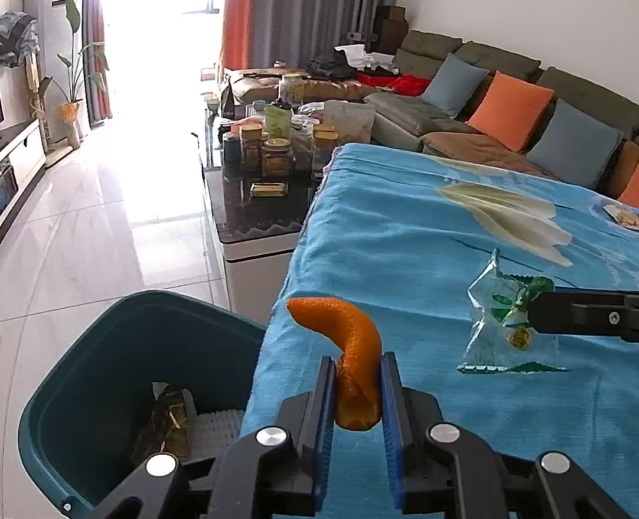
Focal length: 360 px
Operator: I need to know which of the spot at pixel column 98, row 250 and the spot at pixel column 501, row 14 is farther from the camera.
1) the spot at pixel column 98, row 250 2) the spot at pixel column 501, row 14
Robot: 2
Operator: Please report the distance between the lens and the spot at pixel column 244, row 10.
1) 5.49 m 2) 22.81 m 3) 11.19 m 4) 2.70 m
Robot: 4
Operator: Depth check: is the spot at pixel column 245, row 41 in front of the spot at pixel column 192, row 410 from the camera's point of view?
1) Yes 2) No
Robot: 2
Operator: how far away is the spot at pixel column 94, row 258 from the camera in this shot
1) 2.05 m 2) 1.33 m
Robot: 2
